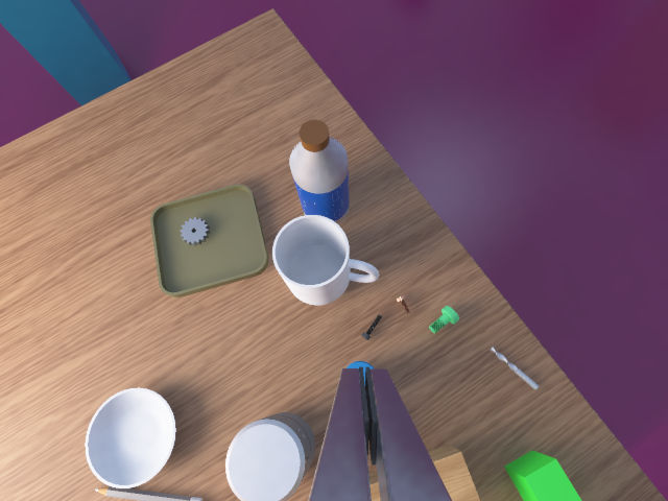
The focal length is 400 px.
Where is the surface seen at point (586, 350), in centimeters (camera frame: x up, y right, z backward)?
(-28.2, 71.4, -112.6)

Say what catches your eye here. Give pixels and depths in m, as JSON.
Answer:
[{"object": "bolt", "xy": [372, 328], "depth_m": 0.498}, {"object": "can", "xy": [270, 457], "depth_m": 0.365}, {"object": "mug", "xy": [316, 260], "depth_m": 0.535}, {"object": "bottle", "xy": [320, 172], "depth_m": 0.428}, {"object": "bowl", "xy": [130, 437], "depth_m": 0.475}]

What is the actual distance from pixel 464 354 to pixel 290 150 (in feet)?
1.226

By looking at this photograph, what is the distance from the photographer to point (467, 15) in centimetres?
154.1

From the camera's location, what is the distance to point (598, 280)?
118.7 cm

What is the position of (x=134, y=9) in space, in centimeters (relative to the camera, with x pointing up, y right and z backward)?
(99.4, -82.6, -164.2)

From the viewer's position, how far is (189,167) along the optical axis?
23.47 inches

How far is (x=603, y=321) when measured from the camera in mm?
1148

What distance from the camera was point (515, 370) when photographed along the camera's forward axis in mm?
477

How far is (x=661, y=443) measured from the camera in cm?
104.2

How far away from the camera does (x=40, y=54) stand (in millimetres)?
1192

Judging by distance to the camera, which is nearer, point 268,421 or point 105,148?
point 268,421

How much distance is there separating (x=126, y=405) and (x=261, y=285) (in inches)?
8.46

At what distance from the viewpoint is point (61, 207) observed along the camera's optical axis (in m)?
0.586

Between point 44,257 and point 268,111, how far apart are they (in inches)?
15.23

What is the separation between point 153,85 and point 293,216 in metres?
0.337

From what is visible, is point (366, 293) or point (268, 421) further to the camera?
point (366, 293)

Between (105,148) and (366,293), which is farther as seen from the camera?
(105,148)
